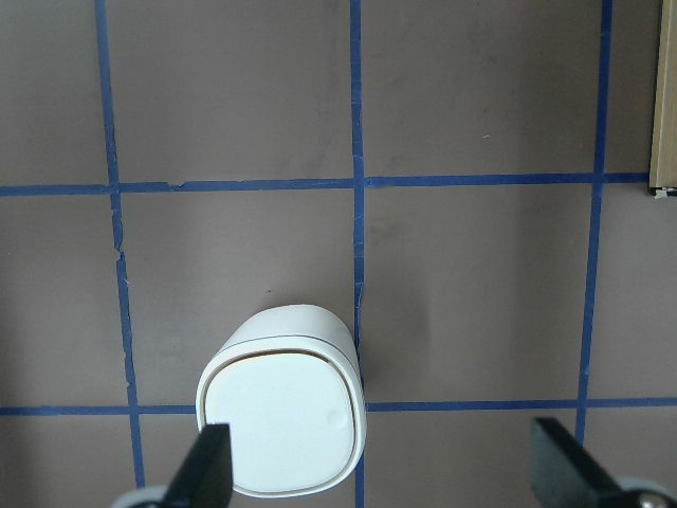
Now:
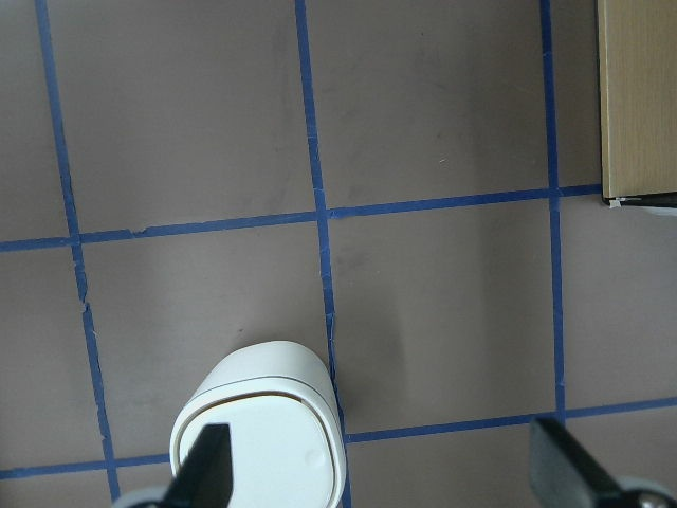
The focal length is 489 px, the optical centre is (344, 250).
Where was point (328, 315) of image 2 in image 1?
[357, 284]
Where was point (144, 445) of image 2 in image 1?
[168, 394]
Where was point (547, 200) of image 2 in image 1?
[590, 185]
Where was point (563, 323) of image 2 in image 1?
[594, 312]
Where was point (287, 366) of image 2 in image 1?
[315, 327]
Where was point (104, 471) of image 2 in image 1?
[126, 416]
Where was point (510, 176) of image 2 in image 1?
[554, 157]
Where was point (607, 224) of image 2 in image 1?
[650, 215]
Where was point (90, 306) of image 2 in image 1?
[124, 255]
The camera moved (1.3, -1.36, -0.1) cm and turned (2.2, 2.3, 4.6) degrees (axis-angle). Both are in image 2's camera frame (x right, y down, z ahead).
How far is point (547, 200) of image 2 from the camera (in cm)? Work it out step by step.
Match in image 1: (590, 185)
Lens distortion: small
With the camera's turn undone = (590, 185) rotated by (-2.2, -2.3, -4.6) degrees = (560, 187)
Shift in x = 560 - 547 = 13 px
Pixels from centre = 560 - 344 = 216 px
Depth = (focal length * move right - pixels from centre * move ahead) / shift = (489 * 1.3 - 216 * (-0.1)) / 13 = (635.7 - (-21.6)) / 13 = 657.3 / 13 = 50.6 cm
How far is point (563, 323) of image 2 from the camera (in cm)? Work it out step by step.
Match in image 1: (594, 312)
Lens distortion: small
With the camera's turn undone = (594, 312) rotated by (-2.2, -2.3, -4.6) degrees = (576, 311)
Shift in x = 576 - 563 = 13 px
Pixels from centre = 576 - 344 = 232 px
Depth = (focal length * move right - pixels from centre * move ahead) / shift = (489 * 1.3 - 232 * (-0.1)) / 13 = (635.7 - (-23.2)) / 13 = 658.9 / 13 = 50.7 cm
